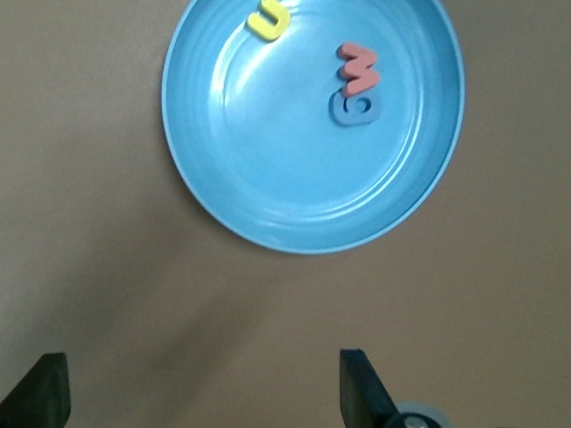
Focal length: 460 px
**Which one are the fingertips closer to: the blue plate seen at column 305, row 241 or the red letter seen at column 361, row 69?**
the blue plate

**Is the target, the blue letter seen at column 355, row 108, left or right of where the fingers are?**
right

**Tell me the sideways distance I'd have to cover to line up with the yellow letter seen at column 269, row 18. In inches, please.**
right 1.3 inches

**What is the forward (approach-axis) distance from the jaw tips to the blue letter seen at column 355, row 108 (inches)?**
6.3 inches

**Homework: in the wrist camera image, how far above or below the gripper axis is the blue letter seen at column 355, row 108 (inches)?**
up 3.8 inches

**How much up-down offset separates the yellow letter seen at column 269, row 18 from the TCP's approach line in the tool frame (inches)?**
up 6.1 inches

